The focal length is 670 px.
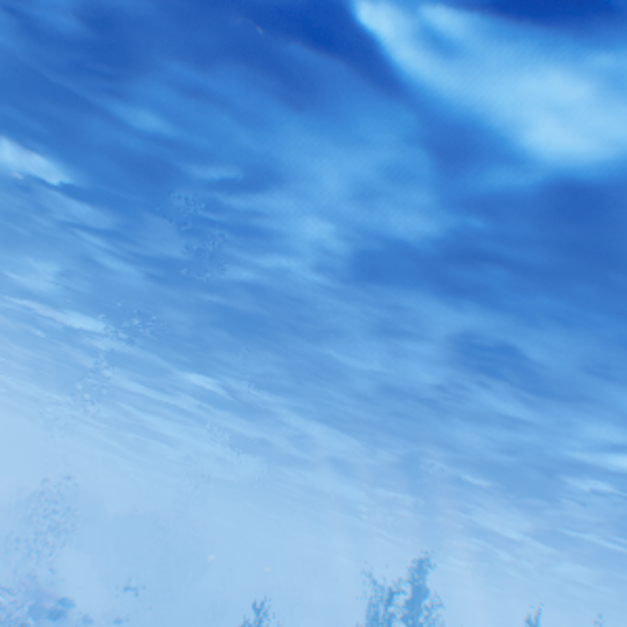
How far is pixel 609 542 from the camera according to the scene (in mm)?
27502

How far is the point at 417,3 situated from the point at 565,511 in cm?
2207

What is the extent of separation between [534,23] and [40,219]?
1318 cm

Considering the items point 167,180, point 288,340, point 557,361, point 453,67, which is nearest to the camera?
point 453,67

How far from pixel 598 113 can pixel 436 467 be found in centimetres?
1892

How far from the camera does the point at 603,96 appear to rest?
8.75 m

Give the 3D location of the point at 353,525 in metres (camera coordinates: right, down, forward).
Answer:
(2.53, 14.64, 45.20)

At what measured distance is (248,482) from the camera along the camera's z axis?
43.2 m

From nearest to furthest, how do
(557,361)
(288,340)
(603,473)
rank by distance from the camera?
(557,361) → (288,340) → (603,473)

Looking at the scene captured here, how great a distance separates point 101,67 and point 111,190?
12.7ft

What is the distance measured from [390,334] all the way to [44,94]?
30.7 ft

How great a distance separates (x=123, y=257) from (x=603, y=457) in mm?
14491

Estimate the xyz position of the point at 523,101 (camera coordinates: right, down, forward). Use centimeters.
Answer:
(270, -274, 915)

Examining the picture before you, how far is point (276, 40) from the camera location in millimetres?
9450

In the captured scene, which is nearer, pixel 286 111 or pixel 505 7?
pixel 505 7

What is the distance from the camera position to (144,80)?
36.0 feet

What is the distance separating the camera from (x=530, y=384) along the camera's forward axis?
54.7 ft

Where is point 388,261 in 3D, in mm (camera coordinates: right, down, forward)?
(1443, -1007, 13662)

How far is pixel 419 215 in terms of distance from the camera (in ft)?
39.4

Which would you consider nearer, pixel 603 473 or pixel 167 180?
pixel 167 180

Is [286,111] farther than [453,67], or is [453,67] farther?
[286,111]

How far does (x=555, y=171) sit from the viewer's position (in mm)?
10119

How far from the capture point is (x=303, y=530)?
184 feet
